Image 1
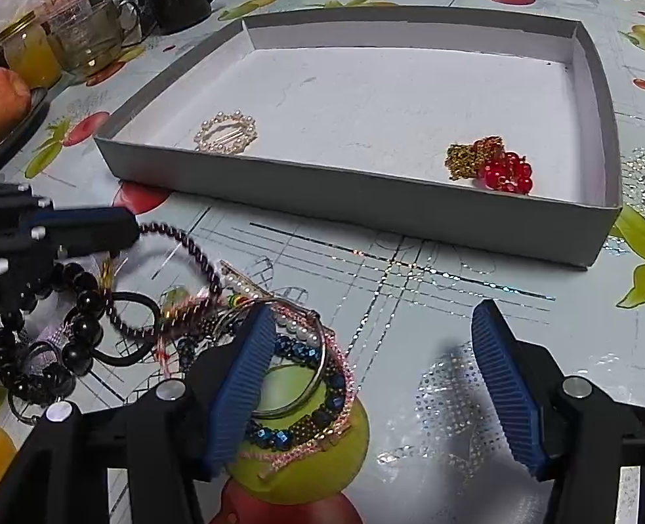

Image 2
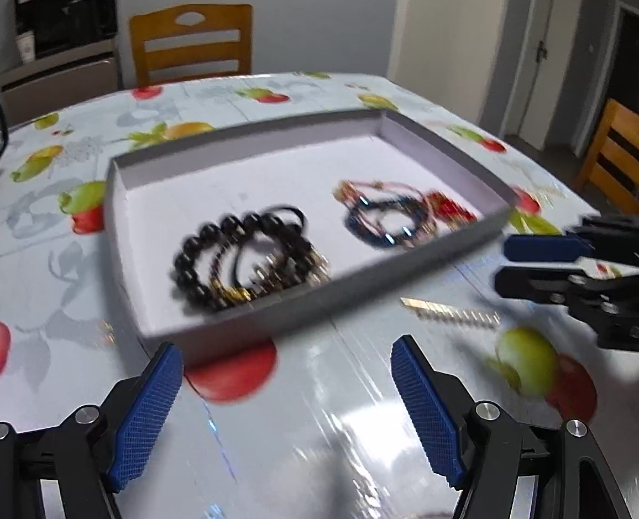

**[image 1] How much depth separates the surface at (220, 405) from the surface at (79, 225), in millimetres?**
Approximately 75 mm.

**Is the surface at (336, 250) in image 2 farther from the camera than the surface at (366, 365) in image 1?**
Yep.

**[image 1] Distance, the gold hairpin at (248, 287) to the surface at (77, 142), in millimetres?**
Approximately 271 mm.

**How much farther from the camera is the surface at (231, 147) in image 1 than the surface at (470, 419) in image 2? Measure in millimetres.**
163 mm.

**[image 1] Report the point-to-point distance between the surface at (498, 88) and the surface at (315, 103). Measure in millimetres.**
Approximately 122 mm.

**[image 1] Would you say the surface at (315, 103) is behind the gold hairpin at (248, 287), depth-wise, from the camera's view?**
Yep.

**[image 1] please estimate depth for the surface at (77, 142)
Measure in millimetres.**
Approximately 317 mm.

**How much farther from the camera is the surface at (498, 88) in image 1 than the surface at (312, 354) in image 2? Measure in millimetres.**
50 mm.

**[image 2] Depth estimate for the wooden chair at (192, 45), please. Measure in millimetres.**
Approximately 914 mm.

